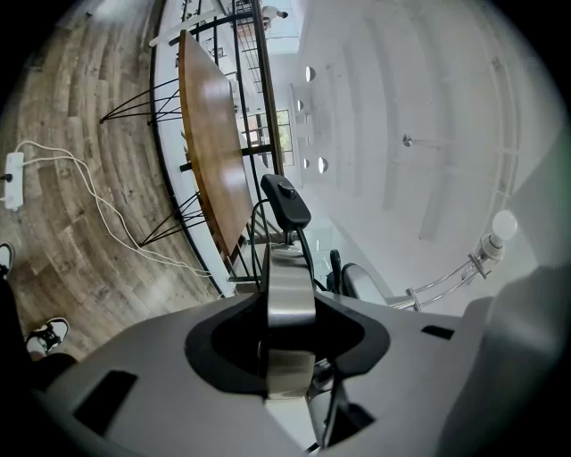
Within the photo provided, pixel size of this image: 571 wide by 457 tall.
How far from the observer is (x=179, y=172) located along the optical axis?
94.9 cm

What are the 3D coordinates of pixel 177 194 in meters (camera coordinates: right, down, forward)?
(-0.923, -0.296, 0.939)

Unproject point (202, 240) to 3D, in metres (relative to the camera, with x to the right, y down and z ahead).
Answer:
(-0.888, 0.124, 1.303)

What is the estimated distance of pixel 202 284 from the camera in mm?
1239

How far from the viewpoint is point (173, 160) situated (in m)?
0.87

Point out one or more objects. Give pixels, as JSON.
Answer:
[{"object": "black cord switch", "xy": [286, 201]}]

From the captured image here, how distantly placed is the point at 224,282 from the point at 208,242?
560mm

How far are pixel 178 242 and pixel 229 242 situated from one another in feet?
2.78

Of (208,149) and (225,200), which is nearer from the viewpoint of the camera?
(208,149)

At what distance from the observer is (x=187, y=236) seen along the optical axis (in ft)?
3.70

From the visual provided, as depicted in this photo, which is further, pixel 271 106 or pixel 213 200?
pixel 271 106

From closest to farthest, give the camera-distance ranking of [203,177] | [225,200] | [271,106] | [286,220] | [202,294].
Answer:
[286,220] → [203,177] → [225,200] → [271,106] → [202,294]

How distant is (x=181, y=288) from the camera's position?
0.96 meters

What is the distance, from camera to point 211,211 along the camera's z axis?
46.2cm

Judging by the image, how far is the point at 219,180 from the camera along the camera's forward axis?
527 mm

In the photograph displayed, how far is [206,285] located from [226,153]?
136.7 cm

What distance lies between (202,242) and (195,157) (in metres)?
1.17

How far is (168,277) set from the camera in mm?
840
